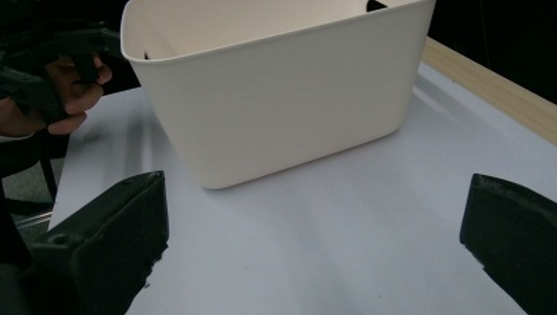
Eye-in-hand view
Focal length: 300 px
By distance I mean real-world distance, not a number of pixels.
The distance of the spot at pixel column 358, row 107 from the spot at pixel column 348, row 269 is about 14.5 centimetres.
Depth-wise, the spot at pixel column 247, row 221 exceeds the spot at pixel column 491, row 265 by 20.3 centimetres.
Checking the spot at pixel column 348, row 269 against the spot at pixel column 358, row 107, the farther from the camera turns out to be the spot at pixel column 358, row 107.
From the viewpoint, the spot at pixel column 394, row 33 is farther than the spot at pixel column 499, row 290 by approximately 3.4 centimetres.
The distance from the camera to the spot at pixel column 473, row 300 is 20.6 centimetres.
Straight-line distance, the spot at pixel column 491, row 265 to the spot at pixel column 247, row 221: 22.2 centimetres.
